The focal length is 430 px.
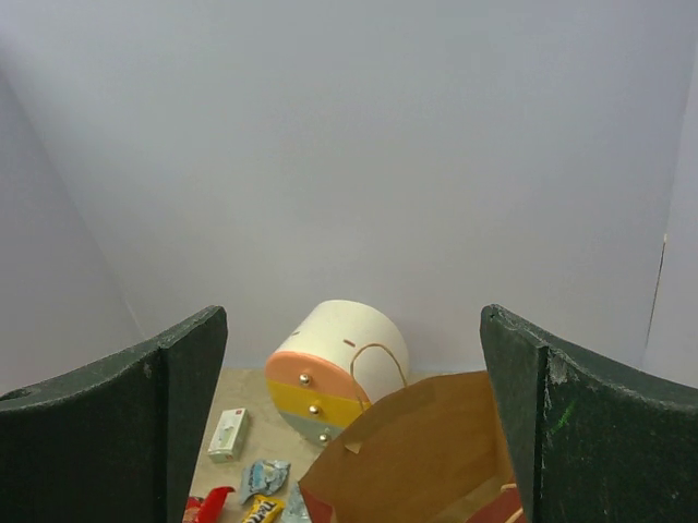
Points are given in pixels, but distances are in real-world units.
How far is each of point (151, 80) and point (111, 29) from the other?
9.7cm

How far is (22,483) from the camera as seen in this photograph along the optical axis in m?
0.062

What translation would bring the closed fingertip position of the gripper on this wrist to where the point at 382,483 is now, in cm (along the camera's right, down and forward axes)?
(3.7, 28.3, 43.9)

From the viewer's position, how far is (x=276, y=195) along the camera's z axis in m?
0.840

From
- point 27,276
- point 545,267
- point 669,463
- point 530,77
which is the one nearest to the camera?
point 669,463

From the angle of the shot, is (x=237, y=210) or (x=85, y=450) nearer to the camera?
(x=85, y=450)

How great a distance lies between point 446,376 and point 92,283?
0.870 m

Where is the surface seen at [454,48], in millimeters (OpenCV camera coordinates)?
(147, -328, 637)

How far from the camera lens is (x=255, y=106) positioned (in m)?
0.754

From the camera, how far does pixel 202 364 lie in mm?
126

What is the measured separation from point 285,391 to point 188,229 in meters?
0.418

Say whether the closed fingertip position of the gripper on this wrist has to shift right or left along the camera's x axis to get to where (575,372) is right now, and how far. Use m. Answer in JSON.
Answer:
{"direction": "right", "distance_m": 0.046}

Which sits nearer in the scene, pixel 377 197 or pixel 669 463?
pixel 669 463

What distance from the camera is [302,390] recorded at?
756mm

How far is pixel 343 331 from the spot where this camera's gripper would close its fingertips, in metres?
0.614

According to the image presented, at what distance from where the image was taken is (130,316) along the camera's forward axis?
1.121 m

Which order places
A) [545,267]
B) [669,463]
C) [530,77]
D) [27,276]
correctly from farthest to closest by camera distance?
[27,276] → [545,267] → [530,77] → [669,463]

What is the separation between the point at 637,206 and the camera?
0.699 metres

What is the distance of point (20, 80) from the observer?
0.833 metres

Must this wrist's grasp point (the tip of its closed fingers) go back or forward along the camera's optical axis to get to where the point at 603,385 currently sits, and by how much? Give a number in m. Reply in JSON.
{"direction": "back", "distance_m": 0.070}

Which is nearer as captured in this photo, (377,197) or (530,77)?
(530,77)

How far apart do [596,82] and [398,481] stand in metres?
0.645

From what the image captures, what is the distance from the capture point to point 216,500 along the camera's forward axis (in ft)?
2.382

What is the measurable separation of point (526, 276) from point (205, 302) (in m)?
0.729

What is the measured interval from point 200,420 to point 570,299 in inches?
32.72

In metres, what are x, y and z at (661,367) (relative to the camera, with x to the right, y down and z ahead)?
(0.551, 0.182, 0.764)

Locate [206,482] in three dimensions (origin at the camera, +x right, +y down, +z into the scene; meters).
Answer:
(-0.295, 0.424, 0.835)
